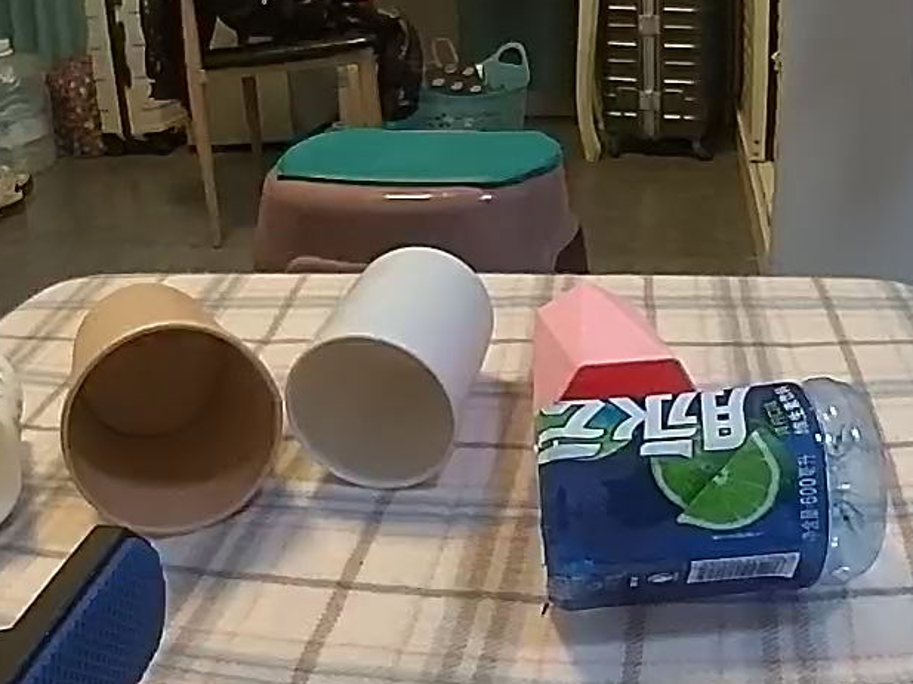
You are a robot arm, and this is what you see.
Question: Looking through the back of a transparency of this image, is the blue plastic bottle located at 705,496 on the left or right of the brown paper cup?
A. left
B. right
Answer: A

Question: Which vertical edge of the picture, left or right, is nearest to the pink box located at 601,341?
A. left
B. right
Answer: B

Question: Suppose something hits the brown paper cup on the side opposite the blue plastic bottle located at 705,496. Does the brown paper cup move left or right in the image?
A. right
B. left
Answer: A

